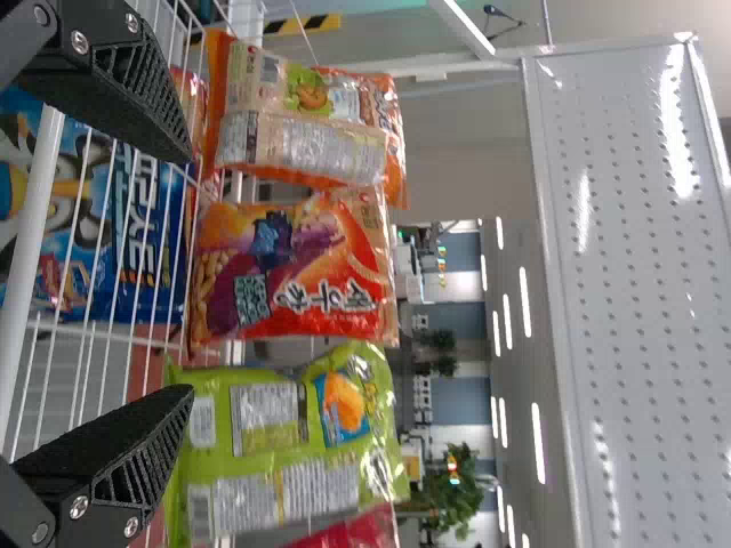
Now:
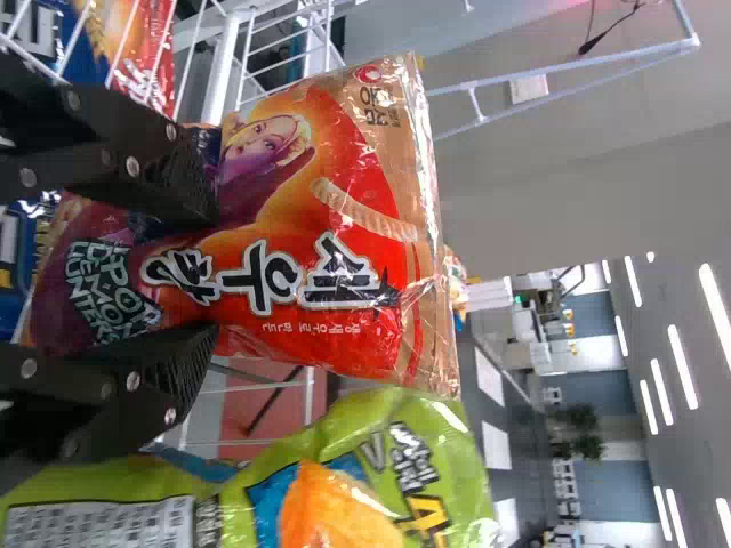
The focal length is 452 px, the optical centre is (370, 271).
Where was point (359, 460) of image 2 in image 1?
[346, 370]
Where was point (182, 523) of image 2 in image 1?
[293, 391]
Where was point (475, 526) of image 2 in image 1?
[386, 394]
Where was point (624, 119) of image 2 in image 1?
[500, 113]
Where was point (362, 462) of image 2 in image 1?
[347, 371]
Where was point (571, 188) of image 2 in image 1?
[454, 163]
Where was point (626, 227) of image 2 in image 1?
[492, 197]
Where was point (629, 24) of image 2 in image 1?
[515, 33]
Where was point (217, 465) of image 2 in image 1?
[293, 372]
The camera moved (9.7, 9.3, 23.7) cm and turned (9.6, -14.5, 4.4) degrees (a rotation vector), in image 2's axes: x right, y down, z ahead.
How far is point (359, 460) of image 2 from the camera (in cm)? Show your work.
Match in image 1: (346, 370)
Lens distortion: small
With the camera's turn undone = (346, 370) rotated by (-9.6, 14.5, -4.4) degrees = (475, 454)
Disparity in x = 475 - 359 = 116 px
Pixels from centre = 475 - 370 = 105 px
Depth = (focal length * move right - pixels from centre * move ahead) / disparity = (452 * 9.7 - 105 * 23.7) / 116 = (4384.4 - 2488.5) / 116 = 1895.9 / 116 = 16.3 cm
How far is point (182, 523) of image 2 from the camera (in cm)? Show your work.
Match in image 1: (293, 391)
Lens distortion: small
With the camera's turn undone = (293, 391) rotated by (-9.6, 14.5, -4.4) degrees = (420, 477)
Disparity in x = 420 - 182 = 238 px
Pixels from centre = 420 - 370 = 50 px
Depth = (focal length * move right - pixels from centre * move ahead) / disparity = (452 * 9.7 - 50 * 23.7) / 238 = (4384.4 - 1185) / 238 = 3199.4 / 238 = 13.4 cm
